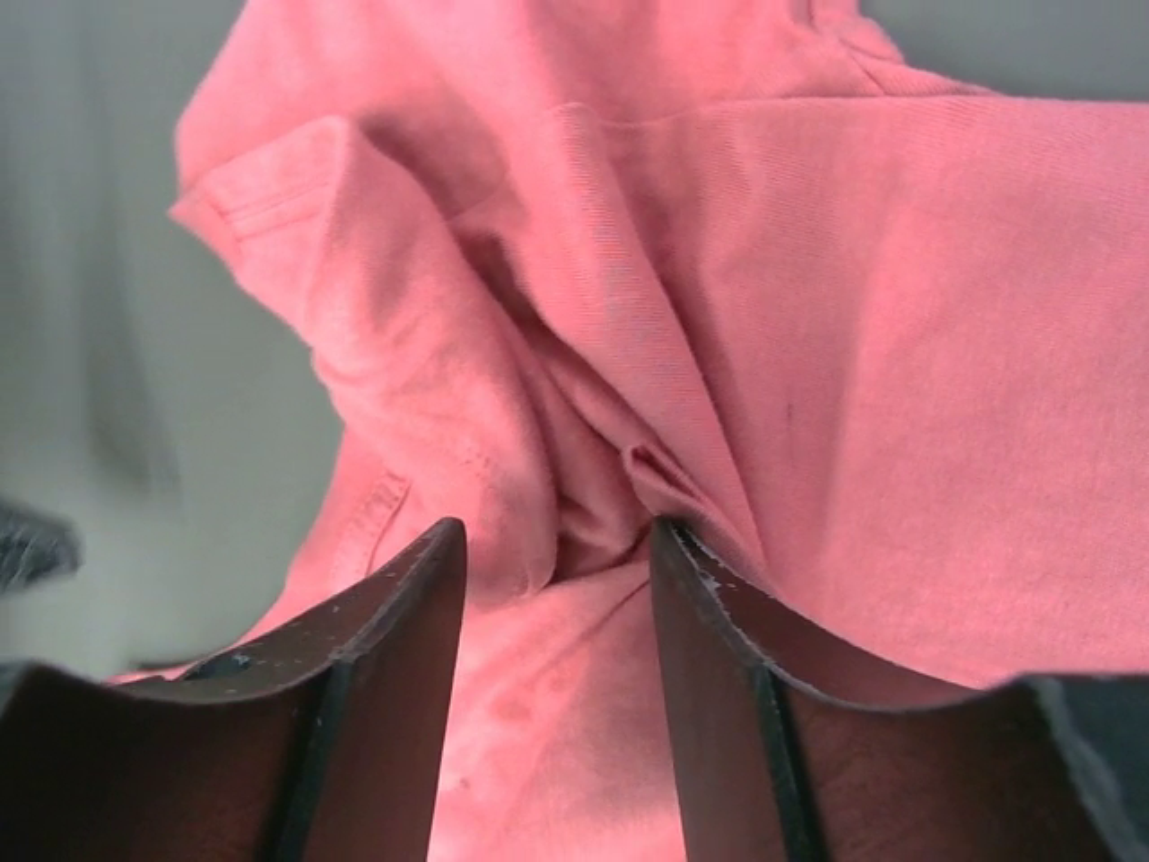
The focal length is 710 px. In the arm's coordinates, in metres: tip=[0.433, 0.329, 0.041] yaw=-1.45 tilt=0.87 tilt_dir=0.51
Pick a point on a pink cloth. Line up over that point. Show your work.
Pink cloth: pixel (754, 272)
Going straight down, the gripper lands at: (556, 532)
Error right in the picture ≈ 0.038 m
Error up in the picture ≈ 0.054 m
Picture right, in the arm's axes = (cos(yaw), sin(yaw)) = (cos(-1.45), sin(-1.45)) = (0.121, -0.993)
Picture up, in the arm's axes = (-sin(yaw), cos(yaw)) = (0.993, 0.121)
Move = error right · picture right + error up · picture up = 0.038 · (0.121, -0.993) + 0.054 · (0.993, 0.121) = (0.058, -0.031) m
Goal = tip + move = (0.433, 0.329) + (0.058, -0.031) = (0.491, 0.298) m
Distance to move = √(0.058² + (-0.031)²) = 0.066 m
Already lined up (within 0.02 m)? 0.066 ≥ 0.02, so no
